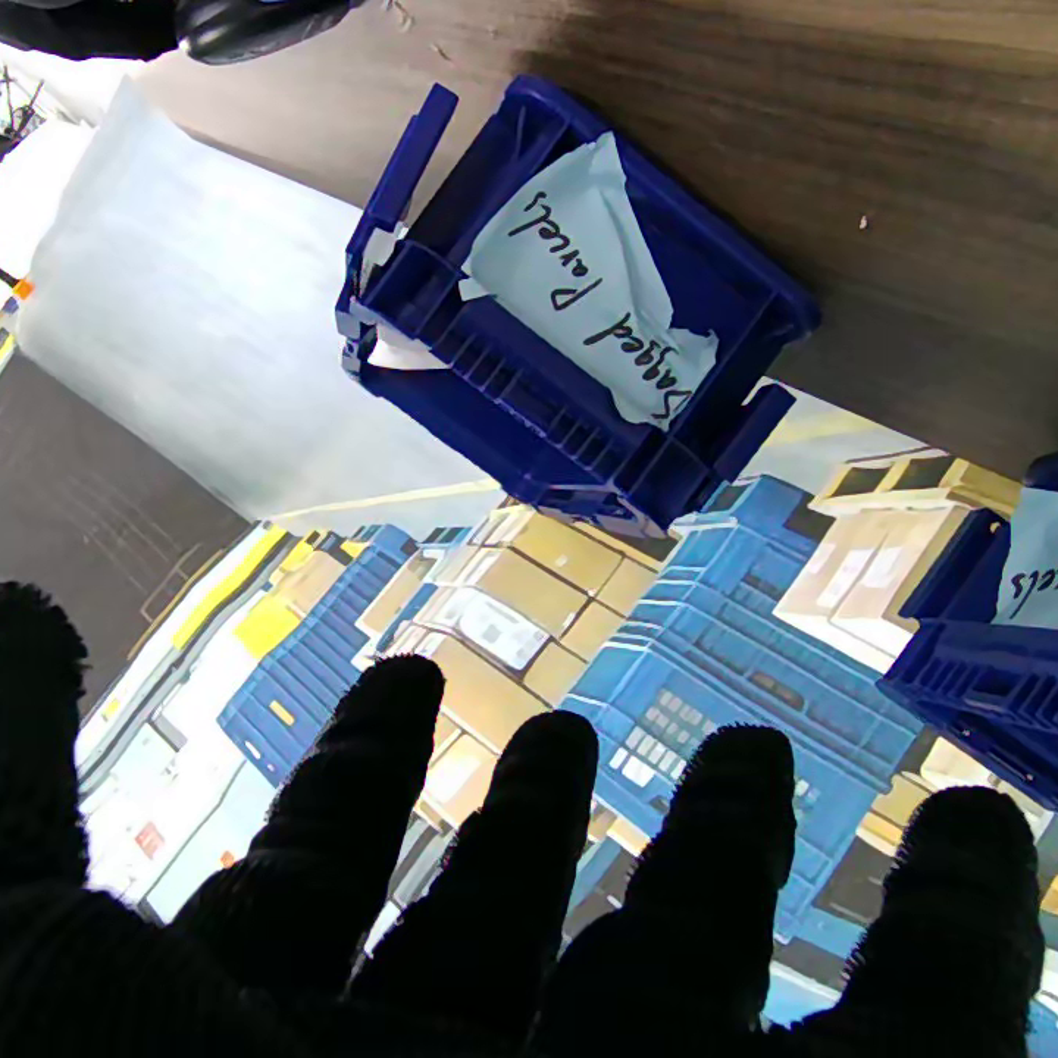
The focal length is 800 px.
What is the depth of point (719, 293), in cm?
38.0
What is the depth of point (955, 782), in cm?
45.6
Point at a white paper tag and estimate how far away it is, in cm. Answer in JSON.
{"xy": [560, 259], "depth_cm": 37.1}
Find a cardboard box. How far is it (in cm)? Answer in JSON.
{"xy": [554, 670], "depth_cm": 56.7}
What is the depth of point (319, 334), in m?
0.824
